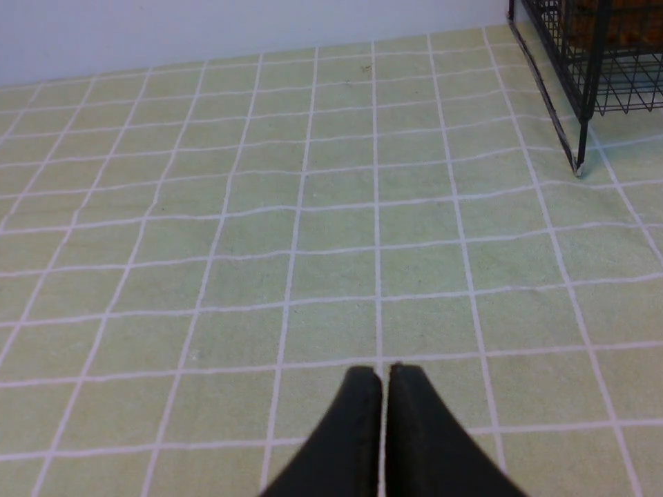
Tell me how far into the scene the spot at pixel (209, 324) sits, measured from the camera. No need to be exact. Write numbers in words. Thirteen inches.
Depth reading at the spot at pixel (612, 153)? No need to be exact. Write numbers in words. Fifteen inches.
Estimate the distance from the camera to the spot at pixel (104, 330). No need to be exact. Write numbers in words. Thirteen inches.
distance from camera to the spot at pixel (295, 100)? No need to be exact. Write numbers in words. Nineteen inches.
